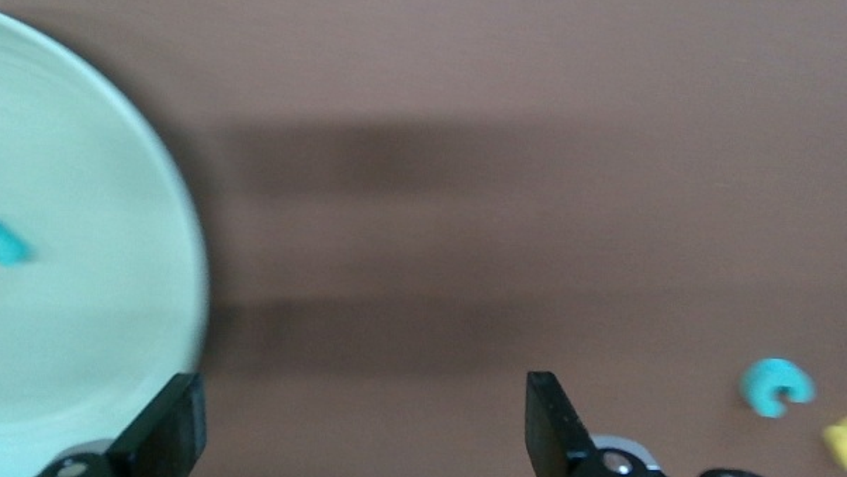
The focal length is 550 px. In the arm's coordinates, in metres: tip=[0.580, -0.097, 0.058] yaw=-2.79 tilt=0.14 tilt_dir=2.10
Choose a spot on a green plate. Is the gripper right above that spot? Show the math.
Green plate: pixel (66, 336)
Spot straight below the gripper: (372, 289)
Gap right in the picture ≈ -0.125 m
Gap up in the picture ≈ -0.014 m
Picture right, in the arm's axes = (cos(yaw), sin(yaw)) = (cos(-2.79), sin(-2.79)) = (-0.939, -0.344)
Picture up, in the arm's axes = (-sin(yaw), cos(yaw)) = (0.344, -0.939)
Move = gap right · picture right + gap up · picture up = -0.125 · (-0.939, -0.344) + (-0.014) · (0.344, -0.939) = (0.113, 0.056) m
Target = tip + move = (0.580, -0.097) + (0.113, 0.056) = (0.693, -0.041) m
Length of the move = √(0.113² + 0.056²) = 0.126 m
Lined up (within 0.02 m)? 0.126 ≥ 0.02, so no
